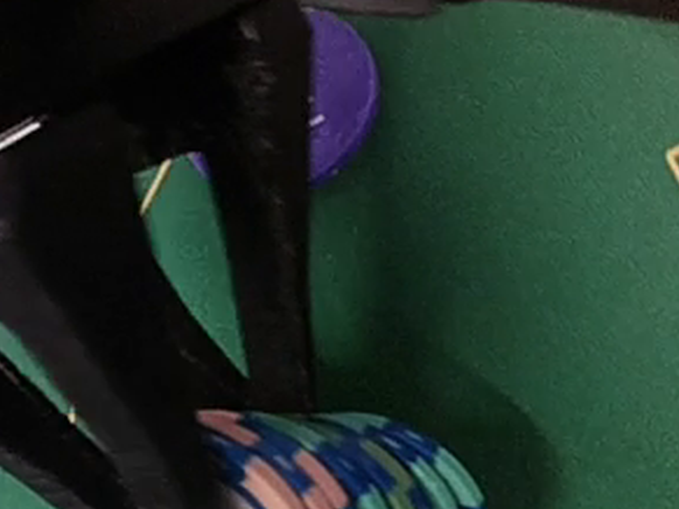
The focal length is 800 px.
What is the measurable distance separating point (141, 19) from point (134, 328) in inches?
1.36

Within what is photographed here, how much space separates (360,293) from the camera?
0.521 feet

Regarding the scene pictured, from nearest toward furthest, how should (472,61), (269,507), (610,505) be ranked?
(269,507) < (610,505) < (472,61)

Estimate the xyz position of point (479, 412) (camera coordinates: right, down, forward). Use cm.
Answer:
(2.6, 2.9, 14.4)

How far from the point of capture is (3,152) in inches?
2.64

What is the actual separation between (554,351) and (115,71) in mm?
95

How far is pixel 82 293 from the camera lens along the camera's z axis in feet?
0.251

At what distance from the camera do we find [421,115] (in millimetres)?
165

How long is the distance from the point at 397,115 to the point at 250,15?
6.7 centimetres

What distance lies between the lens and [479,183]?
6.17 inches

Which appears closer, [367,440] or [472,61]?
[367,440]

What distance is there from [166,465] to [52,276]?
0.033 m

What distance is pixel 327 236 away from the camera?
16.5 cm

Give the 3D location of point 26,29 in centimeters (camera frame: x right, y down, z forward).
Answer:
(-3.0, -2.3, 7.1)

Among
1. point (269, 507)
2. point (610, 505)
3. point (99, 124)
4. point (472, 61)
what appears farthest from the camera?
point (472, 61)

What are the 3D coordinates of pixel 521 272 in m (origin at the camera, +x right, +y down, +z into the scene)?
(0.034, 0.003, 0.149)

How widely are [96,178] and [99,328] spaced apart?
1.5cm

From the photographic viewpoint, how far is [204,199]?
17.8 centimetres

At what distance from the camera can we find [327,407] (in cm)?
15.4

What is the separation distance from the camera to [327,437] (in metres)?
0.114

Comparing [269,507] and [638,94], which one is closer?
[269,507]

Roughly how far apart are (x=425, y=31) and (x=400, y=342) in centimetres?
6.8

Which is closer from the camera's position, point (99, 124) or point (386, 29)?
point (99, 124)
